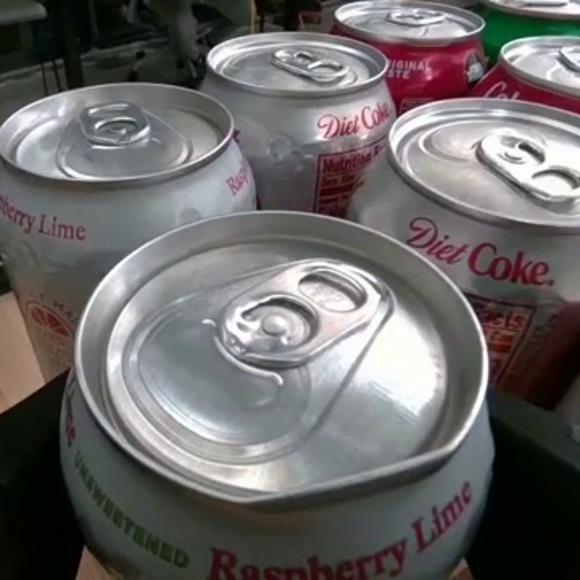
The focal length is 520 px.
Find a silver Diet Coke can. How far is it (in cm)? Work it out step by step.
Location: (124, 166)
Endpoints: (1, 252), (247, 164)
Size in the image = √((247 − 1)² + (252 − 164)²) = 261 px
Actual size ≈ 5.8 cm
Depth = focal length × actual size / size in the image = 520 × 5.8 / 261 = 11.6 cm
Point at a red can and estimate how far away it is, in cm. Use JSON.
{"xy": [426, 33], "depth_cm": 17.9}
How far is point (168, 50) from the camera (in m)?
3.249
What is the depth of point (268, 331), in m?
0.068
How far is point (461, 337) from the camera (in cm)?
7.1
